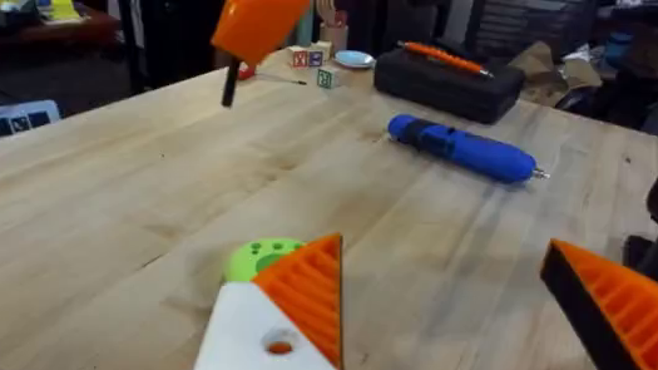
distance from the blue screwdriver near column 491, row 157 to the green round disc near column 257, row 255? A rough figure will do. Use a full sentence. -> From the blue screwdriver near column 491, row 157 to the green round disc near column 257, row 255 it is 35 centimeters.
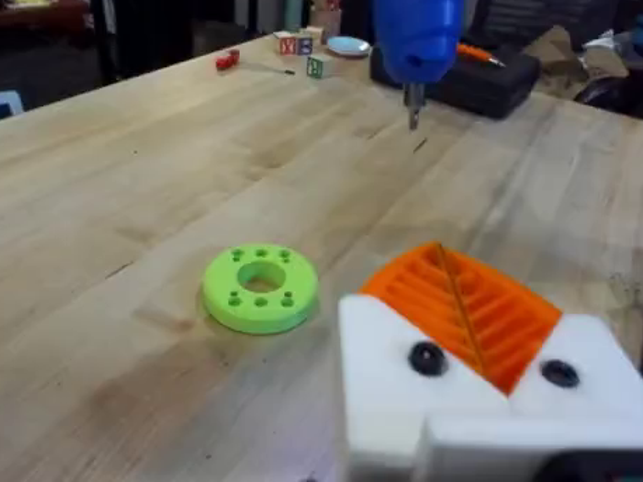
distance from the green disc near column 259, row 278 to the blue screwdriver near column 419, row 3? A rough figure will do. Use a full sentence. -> From the green disc near column 259, row 278 to the blue screwdriver near column 419, row 3 it is 25 centimeters.
